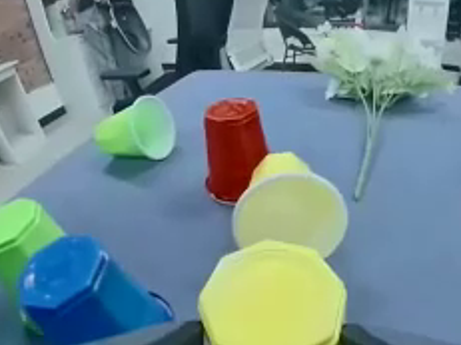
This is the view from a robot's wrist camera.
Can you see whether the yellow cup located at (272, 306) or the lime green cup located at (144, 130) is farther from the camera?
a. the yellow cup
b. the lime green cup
b
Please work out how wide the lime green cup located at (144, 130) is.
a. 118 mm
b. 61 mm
b
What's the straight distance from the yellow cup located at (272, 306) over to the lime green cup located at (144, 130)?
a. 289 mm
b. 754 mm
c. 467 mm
a
